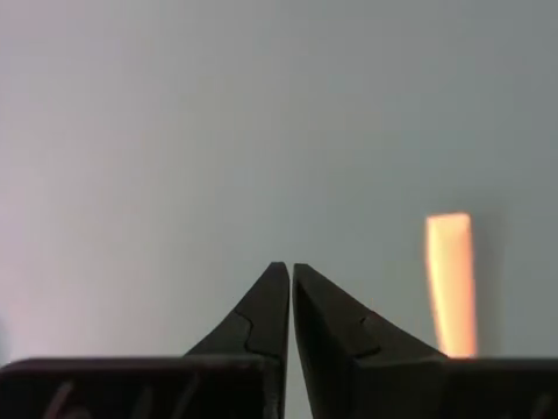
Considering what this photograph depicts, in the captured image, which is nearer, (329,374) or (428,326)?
(329,374)

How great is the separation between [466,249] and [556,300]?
47 mm

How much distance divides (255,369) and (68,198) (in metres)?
0.263

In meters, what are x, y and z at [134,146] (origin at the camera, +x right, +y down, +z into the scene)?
(-0.093, -0.041, 0.237)

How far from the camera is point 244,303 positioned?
78 mm

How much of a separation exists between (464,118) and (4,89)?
0.982 feet

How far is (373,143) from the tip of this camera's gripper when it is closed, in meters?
0.119

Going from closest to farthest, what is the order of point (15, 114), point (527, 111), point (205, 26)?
point (527, 111)
point (205, 26)
point (15, 114)

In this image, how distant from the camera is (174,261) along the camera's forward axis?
23.8 cm

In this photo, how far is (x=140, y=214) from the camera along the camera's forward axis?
9.47 inches

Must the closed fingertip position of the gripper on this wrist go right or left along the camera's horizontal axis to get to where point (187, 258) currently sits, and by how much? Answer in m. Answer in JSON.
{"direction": "left", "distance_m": 0.061}

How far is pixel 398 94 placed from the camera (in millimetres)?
199

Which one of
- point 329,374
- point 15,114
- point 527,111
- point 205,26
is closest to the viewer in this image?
point 329,374

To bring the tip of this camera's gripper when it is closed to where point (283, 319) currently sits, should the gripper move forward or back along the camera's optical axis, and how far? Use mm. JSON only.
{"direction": "back", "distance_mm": 39}

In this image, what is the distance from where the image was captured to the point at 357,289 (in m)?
0.213

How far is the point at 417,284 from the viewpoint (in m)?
0.206

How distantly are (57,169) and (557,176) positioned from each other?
0.295 m

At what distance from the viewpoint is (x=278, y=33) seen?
8.27 inches

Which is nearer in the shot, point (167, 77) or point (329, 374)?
point (329, 374)

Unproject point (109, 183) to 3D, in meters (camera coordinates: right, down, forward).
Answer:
(-0.113, -0.017, 0.244)

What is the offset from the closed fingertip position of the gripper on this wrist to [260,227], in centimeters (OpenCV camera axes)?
(-1.4, -0.9, 11.3)

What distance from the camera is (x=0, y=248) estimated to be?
0.271 metres

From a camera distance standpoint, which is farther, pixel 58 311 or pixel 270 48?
pixel 58 311

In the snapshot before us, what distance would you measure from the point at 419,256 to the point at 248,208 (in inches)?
3.86

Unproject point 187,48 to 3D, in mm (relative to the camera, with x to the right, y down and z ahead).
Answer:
(-55, -96, 223)

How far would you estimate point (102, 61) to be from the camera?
0.775 feet

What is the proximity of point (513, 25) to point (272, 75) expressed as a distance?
0.389 feet
